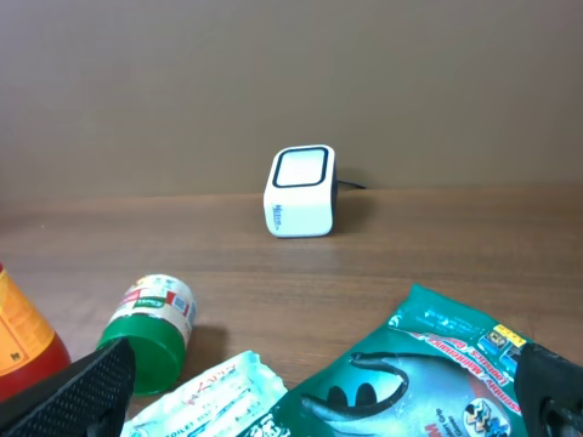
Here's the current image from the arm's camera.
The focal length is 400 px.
Input: which direction does the green-lidded jar need to be dragged to reach the white barcode scanner, right or left?
Output: Right
Input: If the gripper fingers can only open to 7 inches, is the white barcode scanner too wide to fit between them? Return a boolean.
Output: False
Input: The sauce bottle is the target. Does the white barcode scanner need to go farther from the camera or closer to it to reach it? Answer with one word.
Output: Closer
Input: The white barcode scanner is staying where it is; to get the teal wipes packet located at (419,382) there, must it go farther from the camera or closer to it?
Output: Farther
Input: To put the white barcode scanner at the teal wipes packet, which way in the frame must it move? Answer with up or down.
Output: Down
Input: Camera stays still; the sauce bottle moves. Right or left to be horizontally centred?
Output: Right
